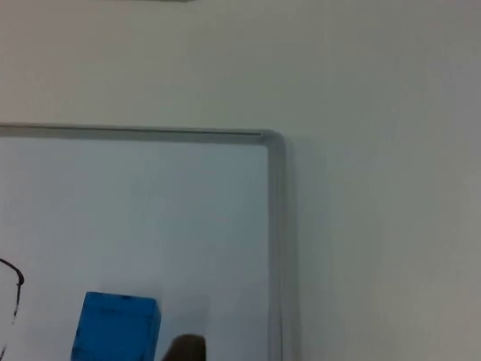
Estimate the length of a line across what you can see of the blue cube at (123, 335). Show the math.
Actual size ~ 5.7 cm
Edges: (76, 330), (156, 340)
Size in pixels = sqrt((156 - 76)**2 + (340 - 330)**2) = 81 px
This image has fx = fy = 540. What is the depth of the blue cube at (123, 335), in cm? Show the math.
Distance = focal length * actual size / size in pixels = 540 * 5.7 / 81 = 38.0 cm
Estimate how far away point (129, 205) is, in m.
0.48
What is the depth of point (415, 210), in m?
0.48
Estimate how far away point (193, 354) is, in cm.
10.6
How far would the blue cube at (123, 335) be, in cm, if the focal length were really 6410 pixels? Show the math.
Distance = focal length * actual size / size in pixels = 6410 * 5.7 / 81 = 451.1 cm
